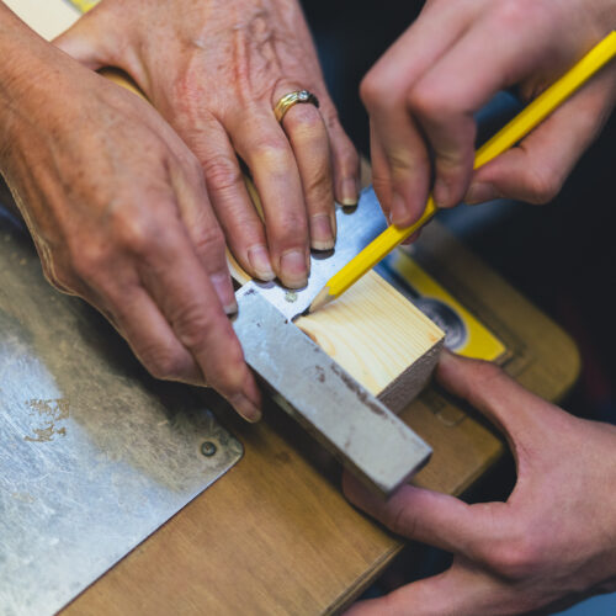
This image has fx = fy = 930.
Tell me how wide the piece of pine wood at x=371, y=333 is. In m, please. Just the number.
0.037

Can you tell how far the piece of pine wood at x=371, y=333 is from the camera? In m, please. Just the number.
0.372

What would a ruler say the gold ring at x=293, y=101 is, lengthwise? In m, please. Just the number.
0.020

